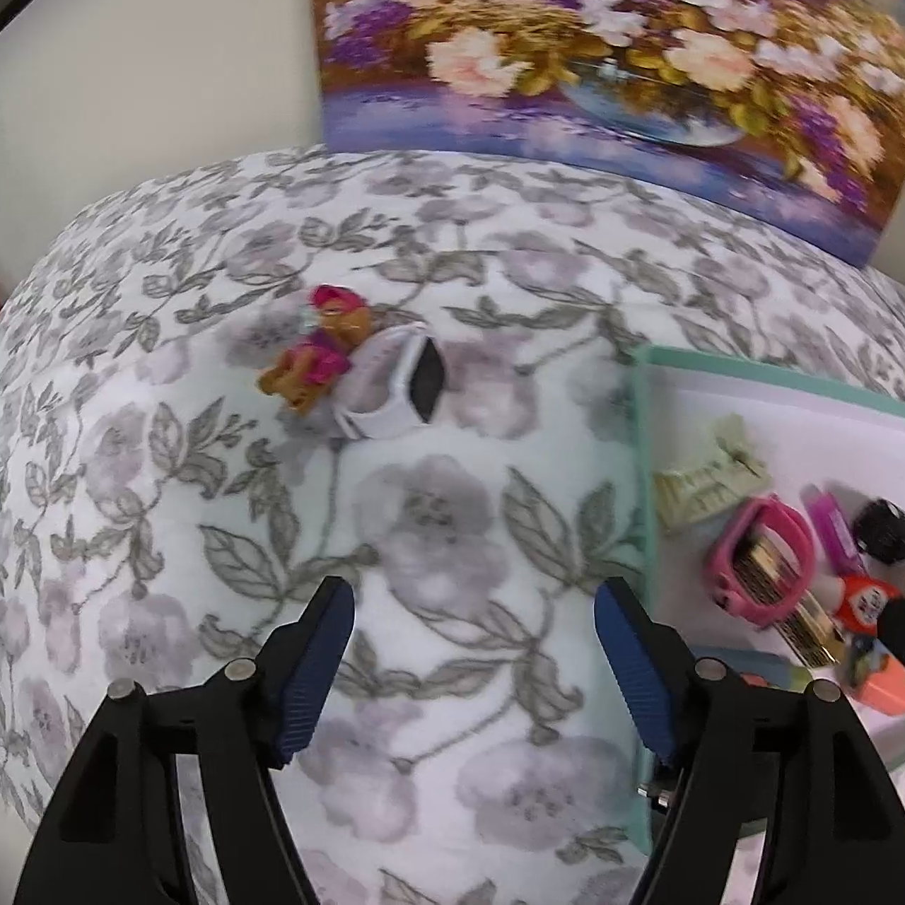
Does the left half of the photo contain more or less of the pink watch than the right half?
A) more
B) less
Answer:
B
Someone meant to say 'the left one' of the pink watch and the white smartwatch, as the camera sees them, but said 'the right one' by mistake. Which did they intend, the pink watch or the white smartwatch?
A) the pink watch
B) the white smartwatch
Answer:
B
